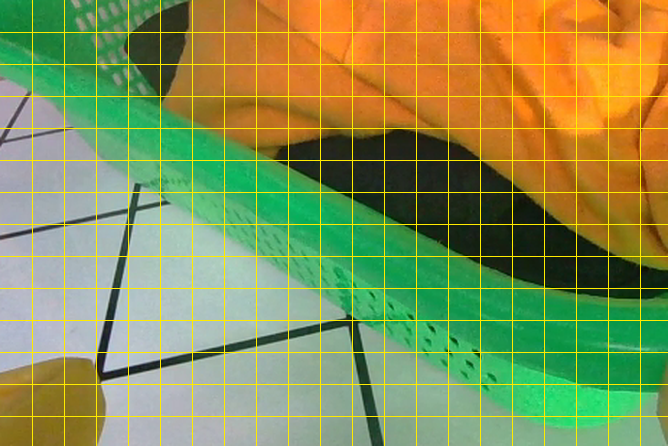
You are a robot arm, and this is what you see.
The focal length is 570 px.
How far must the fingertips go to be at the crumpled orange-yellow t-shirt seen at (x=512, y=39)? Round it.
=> 10 cm.
